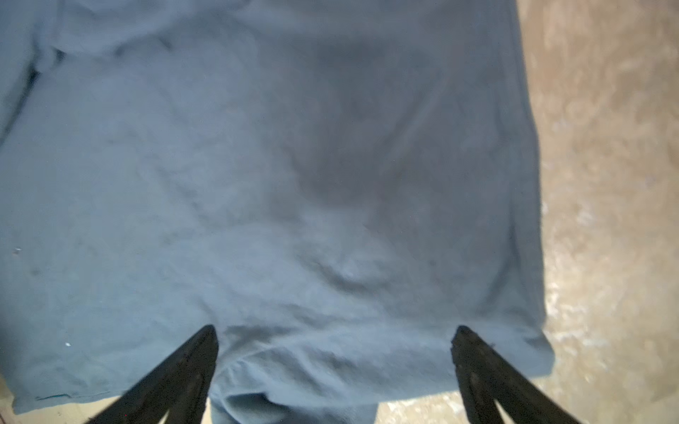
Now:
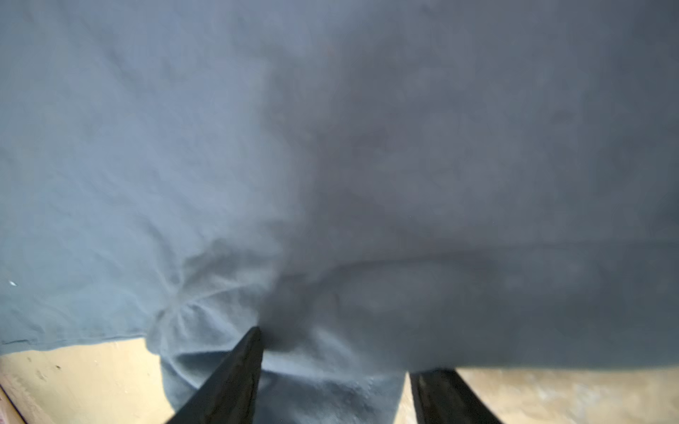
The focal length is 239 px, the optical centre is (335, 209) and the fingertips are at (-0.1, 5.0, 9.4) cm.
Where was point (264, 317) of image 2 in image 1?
[287, 368]
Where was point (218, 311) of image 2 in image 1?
[257, 365]
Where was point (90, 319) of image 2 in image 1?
[136, 372]
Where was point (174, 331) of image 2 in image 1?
[226, 379]
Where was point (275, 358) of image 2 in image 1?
[289, 394]
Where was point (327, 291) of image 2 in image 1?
[327, 349]
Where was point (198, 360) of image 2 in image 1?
[240, 400]
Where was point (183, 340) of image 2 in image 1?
[232, 386]
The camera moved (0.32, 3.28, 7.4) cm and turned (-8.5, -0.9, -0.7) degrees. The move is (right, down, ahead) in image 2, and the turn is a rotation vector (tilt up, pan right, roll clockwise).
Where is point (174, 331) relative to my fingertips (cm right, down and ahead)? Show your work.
Same point in image 1: (226, 379)
Lens distortion: small
Corrected for the turn = (226, 379) rotated by (8.5, 0.9, 0.7) degrees = (238, 328)
Shift in x = 238 - 174 = 64 px
Pixels from centre = 238 - 335 = -97 px
Depth = (focal length * move right - pixels from centre * move ahead) / shift = (239 * 0.32 - (-97) * 7.4) / 64 = (76.48 - (-717.8)) / 64 = 794.28 / 64 = 12.4 cm
Right of the camera: about -8.4 cm
Down from the camera: about 5.9 cm
Offset = (right, down, depth) - fingertips = (-8.4, 5.9, 12.4) - (-0.1, 5.0, 9.4) = (-8.3, 0.9, 3.0) cm
Between the fingers? no
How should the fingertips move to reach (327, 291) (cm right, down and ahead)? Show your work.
Same point in image 1: (327, 349)
Lens distortion: small, but non-square pixels can throw off triangulation
Depth by eye: about 9.5 cm
Right of the camera: about -0.3 cm
Down from the camera: about 3.0 cm
Offset = (right, down, depth) - fingertips = (-0.3, 3.0, 9.5) - (-0.1, 5.0, 9.4) = (-0.2, -2.0, 0.1) cm
Between the fingers? maybe
